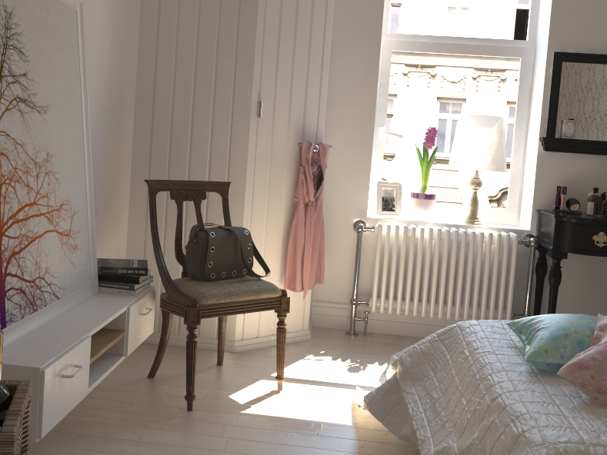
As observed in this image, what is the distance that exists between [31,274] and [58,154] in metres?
0.46

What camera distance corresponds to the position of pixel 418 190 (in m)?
4.32

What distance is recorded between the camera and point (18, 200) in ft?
6.75

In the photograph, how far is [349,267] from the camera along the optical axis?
4.14 m

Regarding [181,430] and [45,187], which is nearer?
[45,187]

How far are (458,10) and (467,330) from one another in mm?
2494

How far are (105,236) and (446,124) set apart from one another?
7.30 feet

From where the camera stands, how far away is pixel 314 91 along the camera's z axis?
3689mm

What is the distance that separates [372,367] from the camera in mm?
3505

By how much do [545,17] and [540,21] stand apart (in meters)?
0.09

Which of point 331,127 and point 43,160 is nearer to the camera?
point 43,160

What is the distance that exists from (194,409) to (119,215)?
111cm

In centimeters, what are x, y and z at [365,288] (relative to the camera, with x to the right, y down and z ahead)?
(37, 37, 415)

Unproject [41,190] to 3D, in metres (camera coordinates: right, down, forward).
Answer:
(-0.87, -0.12, 2.21)

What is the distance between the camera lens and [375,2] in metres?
3.95

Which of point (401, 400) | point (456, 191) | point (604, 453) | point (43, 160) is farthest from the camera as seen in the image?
point (456, 191)

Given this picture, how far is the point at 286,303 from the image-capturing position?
3.04 m

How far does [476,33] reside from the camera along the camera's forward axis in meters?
4.22

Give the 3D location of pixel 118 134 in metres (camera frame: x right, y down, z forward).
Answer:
(-0.90, -0.45, 3.25)

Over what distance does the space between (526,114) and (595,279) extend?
3.48ft

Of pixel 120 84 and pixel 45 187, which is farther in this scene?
pixel 120 84

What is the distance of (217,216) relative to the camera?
11.5 ft

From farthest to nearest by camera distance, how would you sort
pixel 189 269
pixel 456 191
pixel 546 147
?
pixel 456 191 > pixel 546 147 > pixel 189 269
